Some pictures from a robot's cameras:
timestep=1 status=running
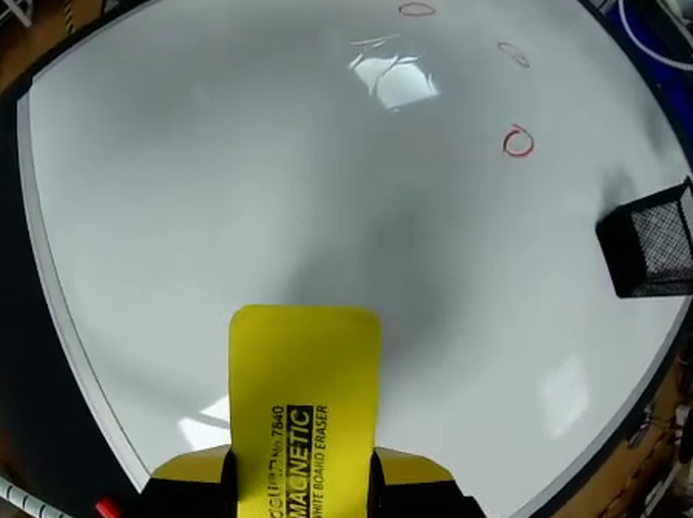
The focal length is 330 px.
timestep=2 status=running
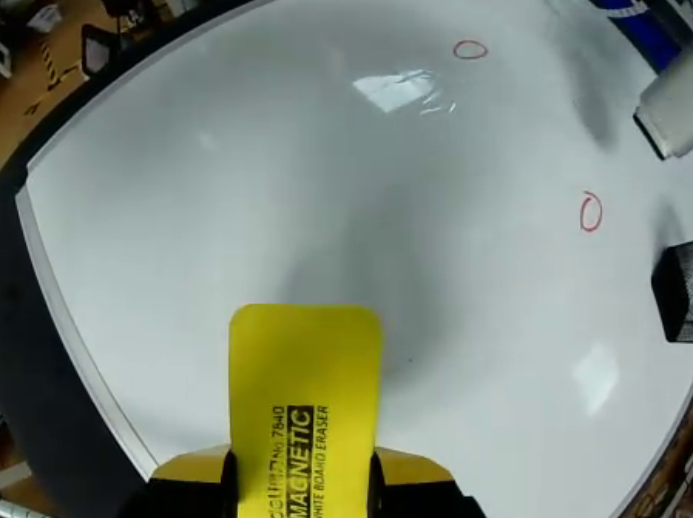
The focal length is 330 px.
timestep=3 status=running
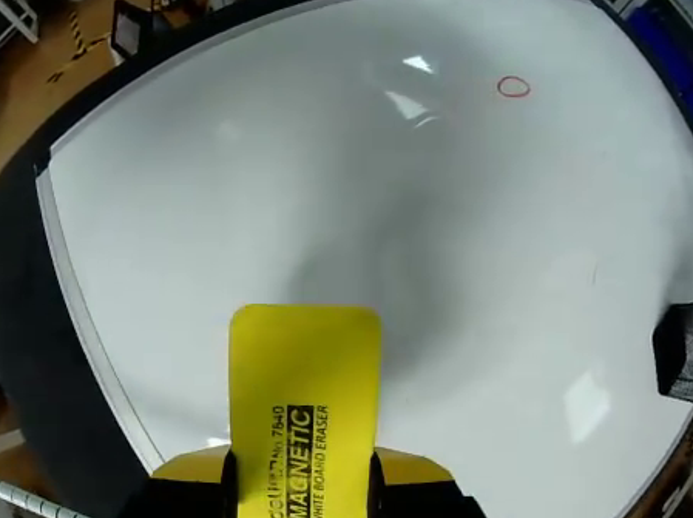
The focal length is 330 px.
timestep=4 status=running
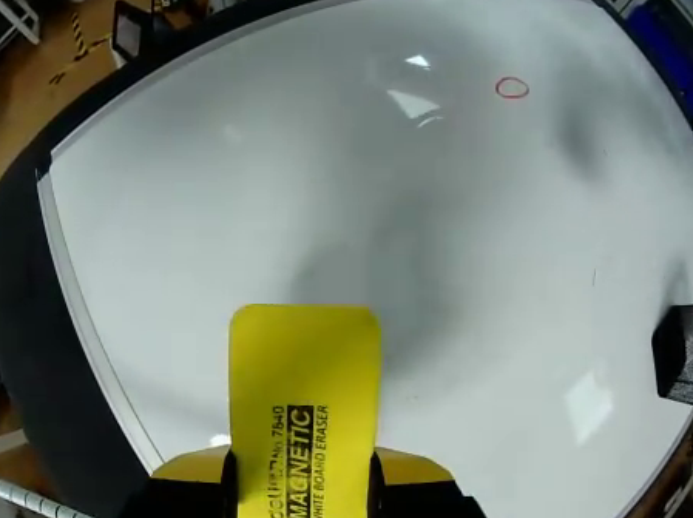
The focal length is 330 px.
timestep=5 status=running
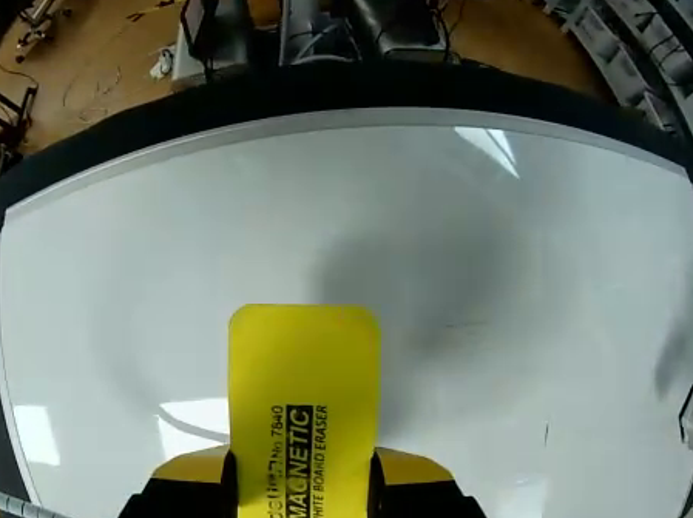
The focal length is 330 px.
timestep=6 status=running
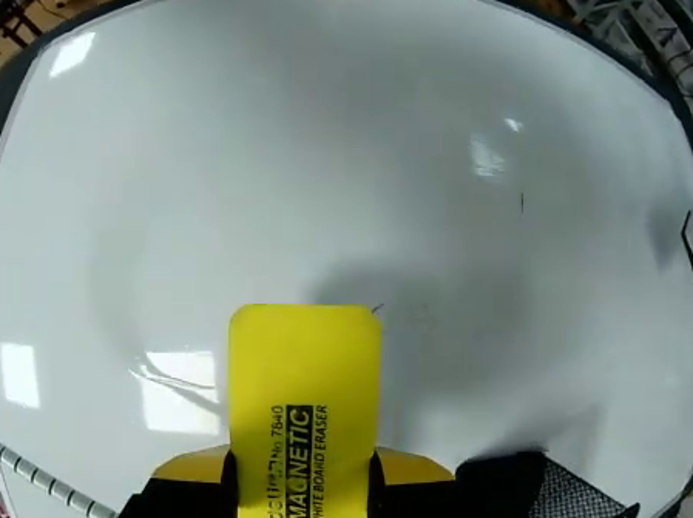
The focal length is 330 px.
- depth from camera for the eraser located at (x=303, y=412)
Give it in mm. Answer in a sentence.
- The distance between the camera and the eraser located at (x=303, y=412) comes out to 85 mm.
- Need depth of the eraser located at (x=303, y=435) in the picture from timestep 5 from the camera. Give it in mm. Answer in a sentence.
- The distance between the camera and the eraser located at (x=303, y=435) in the picture from timestep 5 comes out to 83 mm.
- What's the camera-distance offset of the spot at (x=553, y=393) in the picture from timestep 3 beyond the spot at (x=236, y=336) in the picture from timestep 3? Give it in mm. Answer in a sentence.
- The spot at (x=553, y=393) in the picture from timestep 3 is more remote from the camera than the spot at (x=236, y=336) in the picture from timestep 3 by 92 mm.
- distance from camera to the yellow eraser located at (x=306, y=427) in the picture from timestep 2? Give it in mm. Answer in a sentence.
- The camera is separated from the yellow eraser located at (x=306, y=427) in the picture from timestep 2 by 83 mm.
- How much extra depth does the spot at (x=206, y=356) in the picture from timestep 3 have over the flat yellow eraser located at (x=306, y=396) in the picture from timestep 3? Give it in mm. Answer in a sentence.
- Subtracting the depth of the flat yellow eraser located at (x=306, y=396) in the picture from timestep 3 from that of the spot at (x=206, y=356) in the picture from timestep 3 gives 80 mm.
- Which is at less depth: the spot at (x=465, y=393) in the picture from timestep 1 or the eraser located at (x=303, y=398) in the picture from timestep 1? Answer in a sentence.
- Between the spot at (x=465, y=393) in the picture from timestep 1 and the eraser located at (x=303, y=398) in the picture from timestep 1, the one closer to the camera is the eraser located at (x=303, y=398) in the picture from timestep 1.
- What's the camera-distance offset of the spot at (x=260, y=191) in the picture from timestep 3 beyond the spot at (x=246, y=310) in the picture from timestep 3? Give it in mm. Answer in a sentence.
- The camera's distance to the spot at (x=260, y=191) in the picture from timestep 3 is greater than its distance to the spot at (x=246, y=310) in the picture from timestep 3 by 96 mm.
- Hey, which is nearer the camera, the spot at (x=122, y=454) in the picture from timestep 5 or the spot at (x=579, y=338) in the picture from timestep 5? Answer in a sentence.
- Looking at the spot at (x=122, y=454) in the picture from timestep 5 and the spot at (x=579, y=338) in the picture from timestep 5, what sits nearer the lens is the spot at (x=122, y=454) in the picture from timestep 5.
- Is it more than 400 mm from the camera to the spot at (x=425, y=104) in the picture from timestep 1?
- no
